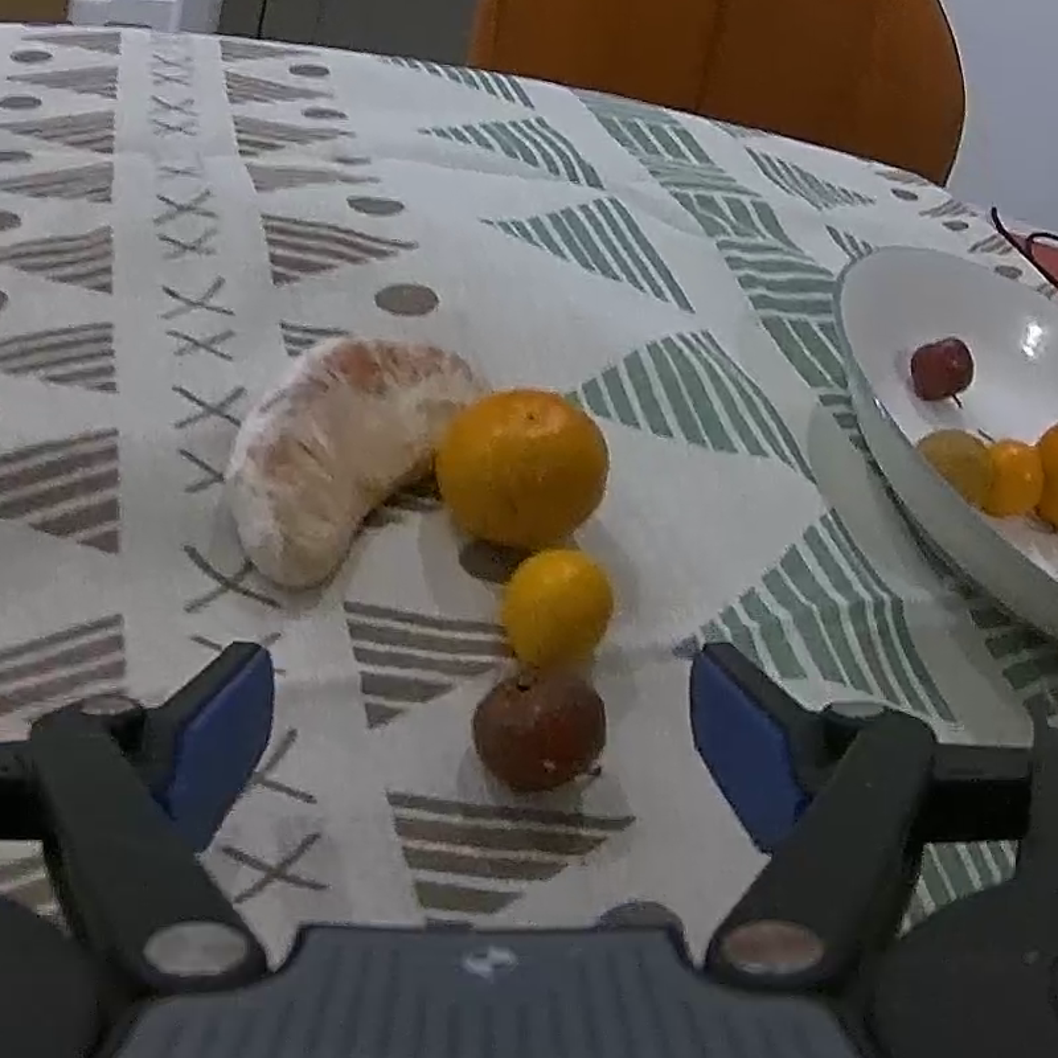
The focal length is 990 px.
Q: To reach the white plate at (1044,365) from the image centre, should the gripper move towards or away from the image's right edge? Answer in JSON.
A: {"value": "towards"}
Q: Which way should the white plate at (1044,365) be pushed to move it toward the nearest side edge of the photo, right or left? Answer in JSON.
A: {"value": "right"}
